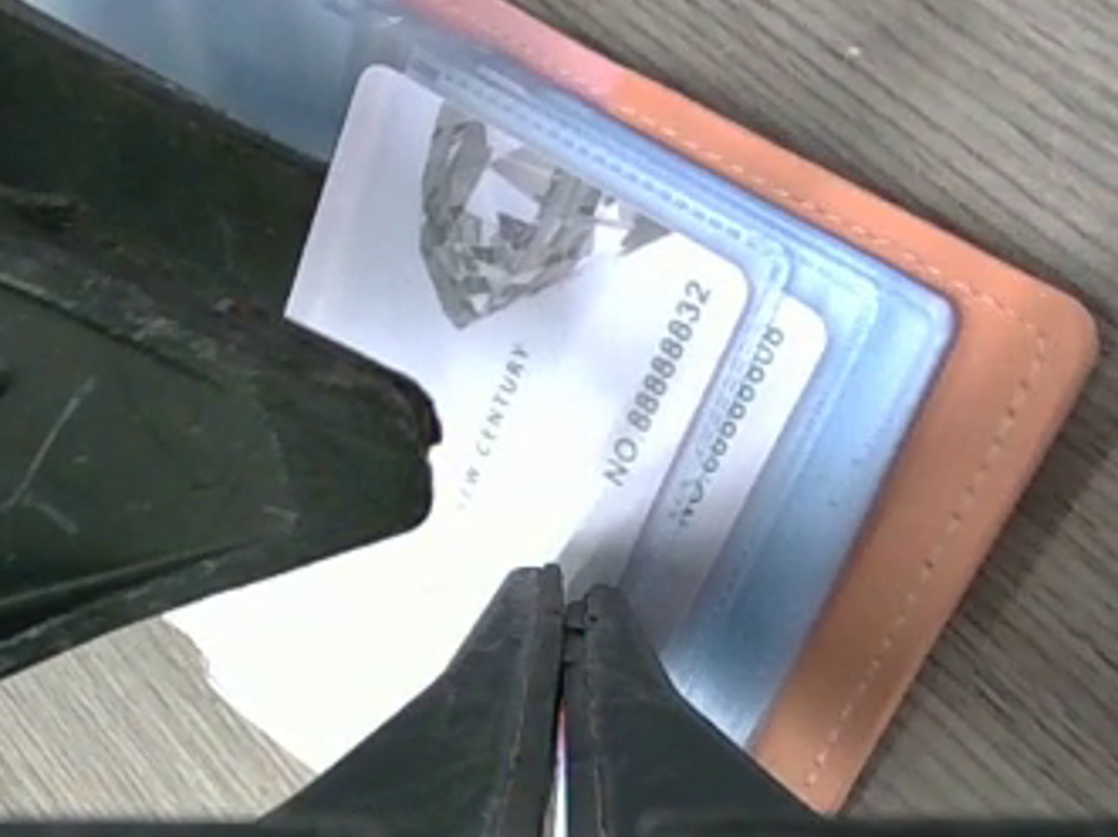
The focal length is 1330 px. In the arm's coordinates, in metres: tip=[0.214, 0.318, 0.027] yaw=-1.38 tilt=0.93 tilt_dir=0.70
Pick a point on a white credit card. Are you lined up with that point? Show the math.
White credit card: at (562, 325)
Spot straight below the gripper: (619, 598)
Gap right in the picture ≈ 0.002 m
Gap up in the picture ≈ 0.032 m
Picture right, in the arm's axes = (cos(yaw), sin(yaw)) = (cos(-1.38), sin(-1.38)) = (0.190, -0.982)
Picture up, in the arm's axes = (-sin(yaw), cos(yaw)) = (0.982, 0.190)
Move = gap right · picture right + gap up · picture up = 0.002 · (0.190, -0.982) + 0.032 · (0.982, 0.190) = (0.032, 0.004) m
New position = tip + move = (0.214, 0.318) + (0.032, 0.004) = (0.246, 0.322) m
Distance to move = √(0.032² + 0.004²) = 0.032 m
Lined up (within 0.02 m)? 0.032 ≥ 0.02, so no
